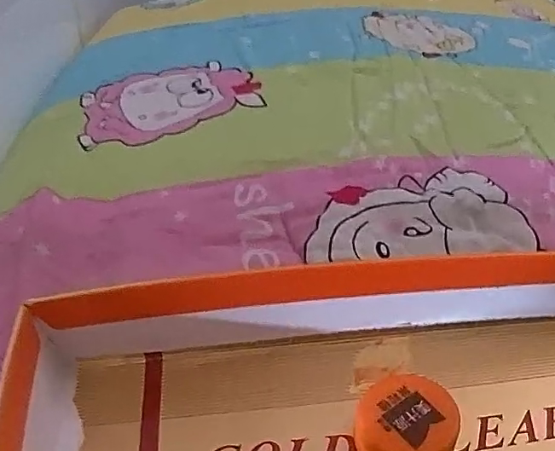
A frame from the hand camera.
Say how much deeper pixel (355,155) sits than pixel (28,310). In inches, please.
4.1 inches
Say how much deeper pixel (324,13) sits than pixel (166,435). In inches, please.
11.6 inches
Say how much deeper pixel (112,117) sits than pixel (234,265). In inches, please.
4.4 inches
Estimate the real-world distance between pixel (234,265) and pixel (112,117). In inches, please.
6.5 inches
please estimate depth for pixel (31,74)
In inches, please.
14.8 inches
Roughly how far is pixel (355,155) from pixel (31,74) in the actual scene? In inches, please.
10.9 inches
need distance pixel (166,435) to pixel (324,13)
In inches, please.
15.5 inches
